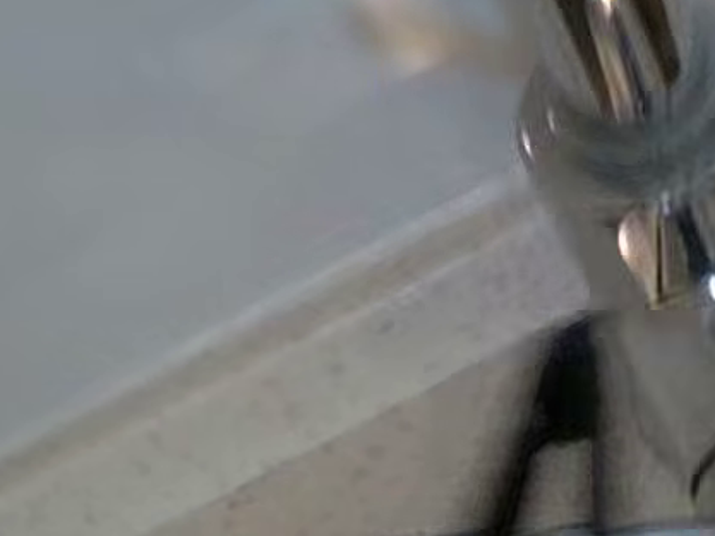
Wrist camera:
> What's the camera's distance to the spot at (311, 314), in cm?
Looks like 29 cm.
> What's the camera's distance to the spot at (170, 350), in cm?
Looks like 29 cm.
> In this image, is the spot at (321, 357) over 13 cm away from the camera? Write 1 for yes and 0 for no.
1
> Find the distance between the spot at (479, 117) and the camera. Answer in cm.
Estimated at 26 cm.
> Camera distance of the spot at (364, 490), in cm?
Roughly 30 cm.
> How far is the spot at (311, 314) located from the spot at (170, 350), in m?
Best guess: 0.03 m.
